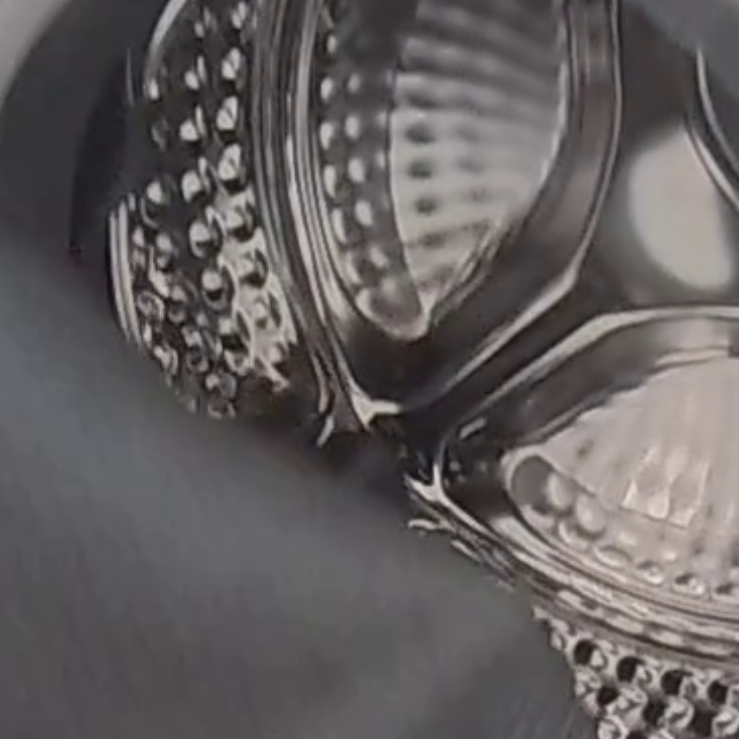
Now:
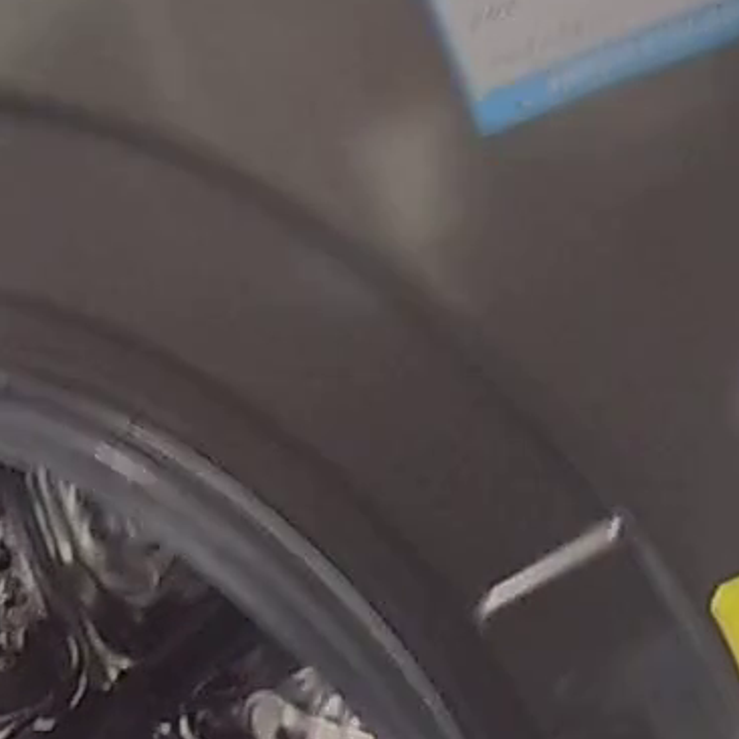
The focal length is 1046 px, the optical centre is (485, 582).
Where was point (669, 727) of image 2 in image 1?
out of view
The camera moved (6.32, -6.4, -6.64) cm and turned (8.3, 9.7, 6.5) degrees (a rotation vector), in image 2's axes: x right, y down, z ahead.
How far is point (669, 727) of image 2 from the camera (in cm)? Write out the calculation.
Same point in image 1: out of view, so can't triangulate
Estimated depth ~ 22.5 cm
